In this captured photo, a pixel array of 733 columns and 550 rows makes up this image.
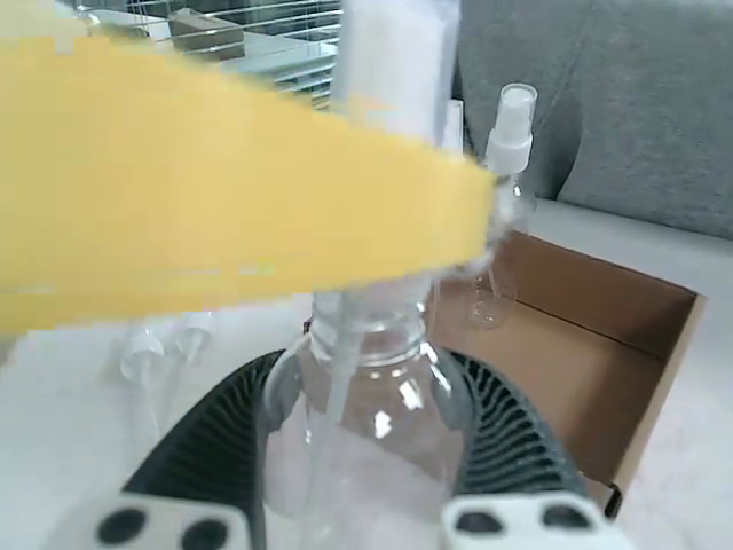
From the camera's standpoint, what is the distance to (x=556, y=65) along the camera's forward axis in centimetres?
38.9

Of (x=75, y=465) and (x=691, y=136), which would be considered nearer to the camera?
(x=75, y=465)

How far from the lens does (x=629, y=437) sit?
0.880 feet

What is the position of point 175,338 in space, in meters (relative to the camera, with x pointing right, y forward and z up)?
(-0.123, 0.316, -0.038)

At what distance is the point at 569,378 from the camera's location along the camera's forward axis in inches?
11.90

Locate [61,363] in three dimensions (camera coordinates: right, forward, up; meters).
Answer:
(-0.180, 0.295, -0.050)

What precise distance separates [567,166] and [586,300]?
0.548 ft

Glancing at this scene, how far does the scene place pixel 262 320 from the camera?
13.11 inches

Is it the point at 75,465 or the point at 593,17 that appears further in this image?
the point at 593,17

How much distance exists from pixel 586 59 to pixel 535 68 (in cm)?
4.1

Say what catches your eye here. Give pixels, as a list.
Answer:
- clear bottle (367, 440)

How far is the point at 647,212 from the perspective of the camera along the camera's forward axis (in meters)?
0.44

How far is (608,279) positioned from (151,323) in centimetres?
28.6

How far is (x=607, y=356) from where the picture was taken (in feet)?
1.04

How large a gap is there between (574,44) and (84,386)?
38.6cm

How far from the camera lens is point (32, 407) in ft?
0.89

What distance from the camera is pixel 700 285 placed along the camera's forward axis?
1.265ft
